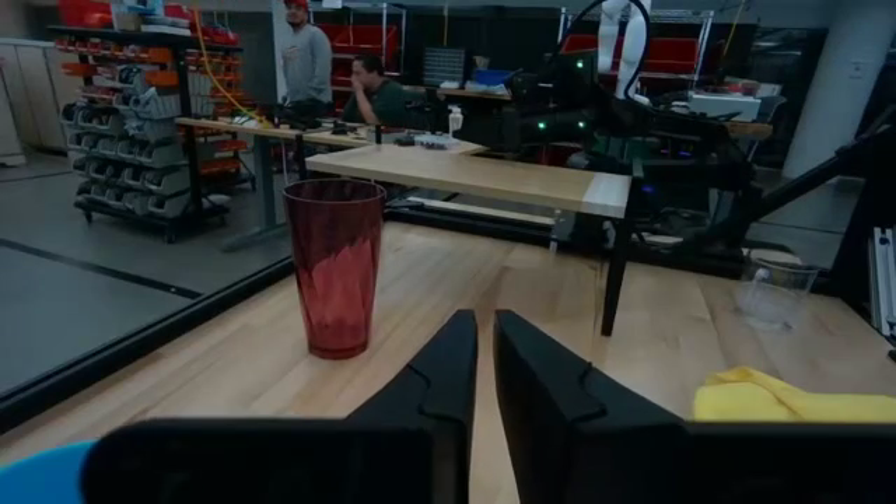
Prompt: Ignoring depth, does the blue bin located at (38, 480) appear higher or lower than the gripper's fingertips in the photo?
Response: lower

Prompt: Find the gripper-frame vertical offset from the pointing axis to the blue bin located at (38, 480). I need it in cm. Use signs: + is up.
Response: -10

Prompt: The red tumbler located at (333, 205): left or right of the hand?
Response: left

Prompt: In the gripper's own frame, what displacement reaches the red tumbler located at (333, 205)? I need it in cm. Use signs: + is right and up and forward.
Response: [-11, -3, 27]

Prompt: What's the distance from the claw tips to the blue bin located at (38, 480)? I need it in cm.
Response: 22

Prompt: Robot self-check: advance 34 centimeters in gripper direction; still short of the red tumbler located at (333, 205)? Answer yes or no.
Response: no

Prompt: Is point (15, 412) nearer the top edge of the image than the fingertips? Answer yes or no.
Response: no

